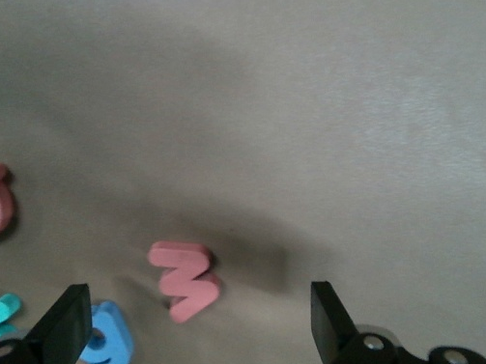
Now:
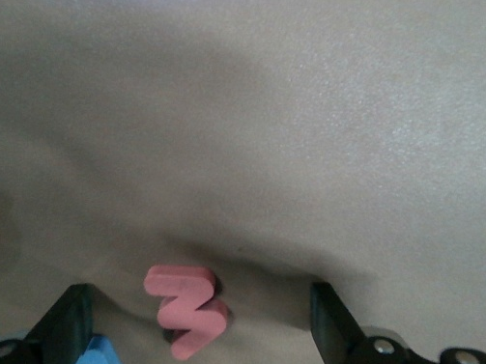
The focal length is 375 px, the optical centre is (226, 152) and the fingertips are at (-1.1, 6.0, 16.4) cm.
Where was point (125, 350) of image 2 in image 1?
[130, 312]
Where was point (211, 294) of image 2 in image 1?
[206, 267]
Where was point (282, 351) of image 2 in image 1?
[267, 318]
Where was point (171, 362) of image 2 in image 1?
[170, 324]
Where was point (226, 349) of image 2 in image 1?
[218, 313]
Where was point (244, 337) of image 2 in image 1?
[234, 303]
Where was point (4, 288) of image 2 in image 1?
[27, 257]
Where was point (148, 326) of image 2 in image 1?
[151, 292]
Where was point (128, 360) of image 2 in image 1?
[132, 320]
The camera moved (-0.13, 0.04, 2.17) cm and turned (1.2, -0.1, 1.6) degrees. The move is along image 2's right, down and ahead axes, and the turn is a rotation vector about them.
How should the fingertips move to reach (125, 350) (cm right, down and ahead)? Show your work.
Same point in image 1: (130, 312)
Lens distortion: small
With the camera's turn undone = (130, 312) rotated by (-1.2, 0.1, -1.6) degrees = (134, 324)
Disparity in y = 324 - 350 = -26 px
Pixels from centre = 324 - 152 = 172 px
Depth = (focal length * move down - pixels from centre * move ahead) / disparity = (375 * 0.04 - 172 * 2.17) / (-26) = (15 - 373.24) / (-26) = -358.24 / (-26) = 13.8 cm
Right of the camera = (x - centre x) * depth / focal length = (125 - 226) * 13.8 / 375 = -3.7 cm
Down from the camera = (y - centre y) * depth / focal length = (350 - 152) * 13.8 / 375 = 7.3 cm
From the fingertips = (right, down, depth) - fingertips = (-3.7, 7.3, 13.8) - (-1.1, 6.0, 16.4) = (-2.6, 1.3, -2.6) cm
If I closed now, would that point be between the fingertips? maybe
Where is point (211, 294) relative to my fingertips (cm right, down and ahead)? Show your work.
Same point in image 1: (206, 267)
Lens distortion: small
With the camera's turn undone = (206, 267) rotated by (-1.2, 0.1, -1.6) degrees = (210, 276)
Disparity in y = 276 - 294 = -18 px
Pixels from centre = 276 - 152 = 124 px
Depth = (focal length * move down - pixels from centre * move ahead) / disparity = (375 * 0.04 - 124 * 2.17) / (-18) = (15 - 269.08) / (-18) = -254.08 / (-18) = 14.1 cm
Right of the camera = (x - centre x) * depth / focal length = (211 - 226) * 14.1 / 375 = -0.6 cm
Down from the camera = (y - centre y) * depth / focal length = (294 - 152) * 14.1 / 375 = 5.3 cm
From the fingertips = (right, down, depth) - fingertips = (-0.6, 5.3, 14.1) - (-1.1, 6.0, 16.4) = (0.5, -0.7, -2.3) cm
If I closed now, would that point be between the fingertips? yes
